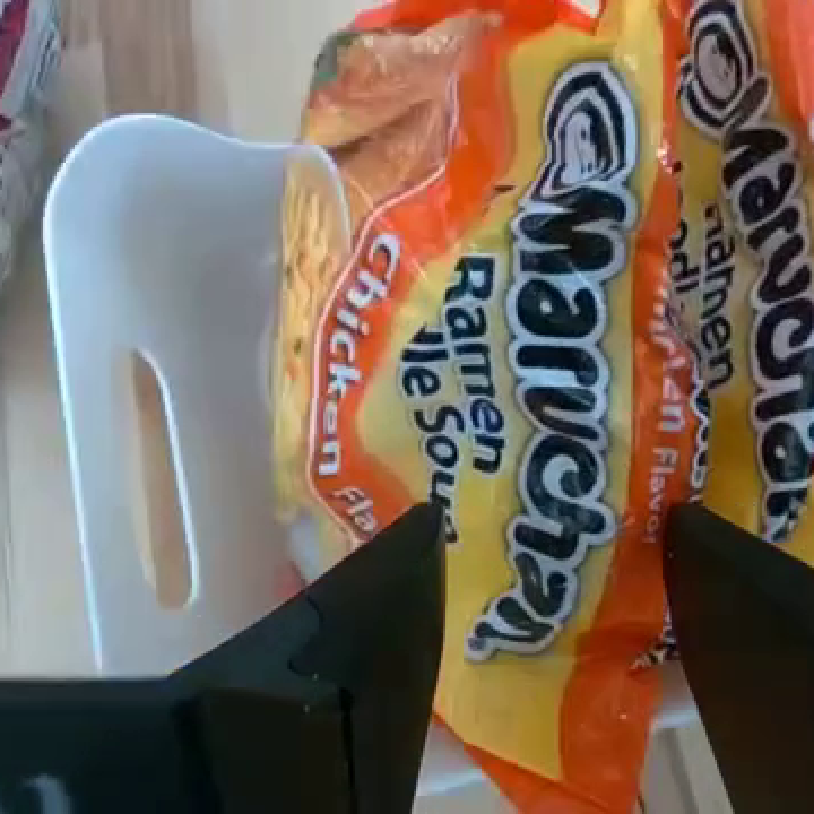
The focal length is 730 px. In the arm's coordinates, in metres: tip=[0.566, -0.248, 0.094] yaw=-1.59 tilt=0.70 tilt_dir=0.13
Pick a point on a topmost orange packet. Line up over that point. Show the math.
Topmost orange packet: pixel (527, 455)
Spot straight below the gripper: (560, 537)
Error right in the picture ≈ -0.003 m
Error up in the picture ≈ 0.009 m
Picture right, in the arm's axes = (cos(yaw), sin(yaw)) = (cos(-1.59), sin(-1.59)) = (-0.019, -1.000)
Picture up, in the arm's axes = (-sin(yaw), cos(yaw)) = (1.000, -0.019)
Move = error right * picture right + error up * picture up = -0.003 * (-0.019, -1.000) + 0.009 * (1.000, -0.019) = (0.009, 0.003) m
New position = tip + move = (0.566, -0.248) + (0.009, 0.003) = (0.575, -0.245) m
Length of the move = sqrt(0.009^2 + 0.003^2) = 0.009 m
Lined up already (within 0.02 m)? 0.009 < 0.02, so yes
